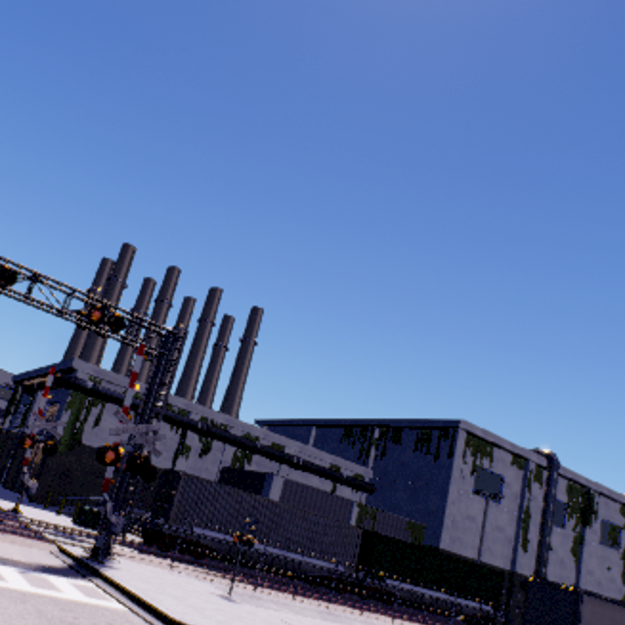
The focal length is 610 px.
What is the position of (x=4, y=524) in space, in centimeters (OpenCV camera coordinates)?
(-1204, 843, 2199)

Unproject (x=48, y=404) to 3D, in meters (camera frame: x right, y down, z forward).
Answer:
(-22.48, 8.14, 48.81)

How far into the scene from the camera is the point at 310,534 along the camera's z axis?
3372 centimetres

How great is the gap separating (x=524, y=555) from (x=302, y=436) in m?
25.4

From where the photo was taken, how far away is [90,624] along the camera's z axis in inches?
457

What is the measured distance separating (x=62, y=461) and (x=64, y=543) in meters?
23.0

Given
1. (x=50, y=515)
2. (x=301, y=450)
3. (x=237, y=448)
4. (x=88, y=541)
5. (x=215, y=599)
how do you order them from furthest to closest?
(x=301, y=450), (x=237, y=448), (x=50, y=515), (x=88, y=541), (x=215, y=599)

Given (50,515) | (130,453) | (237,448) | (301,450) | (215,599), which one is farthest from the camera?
(301,450)

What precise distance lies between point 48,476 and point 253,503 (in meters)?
18.4

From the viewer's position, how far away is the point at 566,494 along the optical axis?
62810 millimetres

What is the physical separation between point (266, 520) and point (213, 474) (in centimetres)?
1868

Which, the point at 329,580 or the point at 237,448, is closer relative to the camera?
the point at 329,580

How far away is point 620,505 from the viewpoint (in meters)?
68.4

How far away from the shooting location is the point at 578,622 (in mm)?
27359

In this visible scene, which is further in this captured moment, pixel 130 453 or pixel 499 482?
pixel 499 482

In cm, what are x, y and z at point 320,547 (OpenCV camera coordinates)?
(21, 1349, 3396)

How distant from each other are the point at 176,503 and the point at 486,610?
79.0 ft

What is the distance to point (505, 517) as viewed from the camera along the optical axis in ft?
186

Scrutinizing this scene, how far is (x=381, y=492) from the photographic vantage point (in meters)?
58.0

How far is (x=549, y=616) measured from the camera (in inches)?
1114

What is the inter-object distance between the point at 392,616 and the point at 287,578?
22.2ft

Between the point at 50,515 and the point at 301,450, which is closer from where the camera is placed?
the point at 50,515

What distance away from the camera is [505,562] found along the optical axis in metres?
55.8
